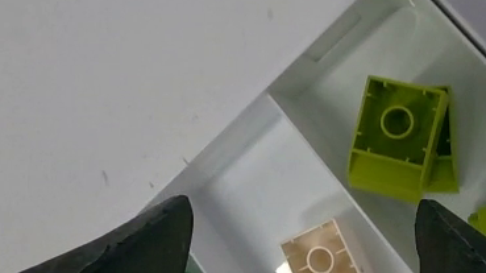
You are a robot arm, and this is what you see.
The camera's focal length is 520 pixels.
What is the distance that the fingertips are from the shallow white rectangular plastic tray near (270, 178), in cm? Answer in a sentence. The gap between the jaw tips and the shallow white rectangular plastic tray is about 12.6 cm.
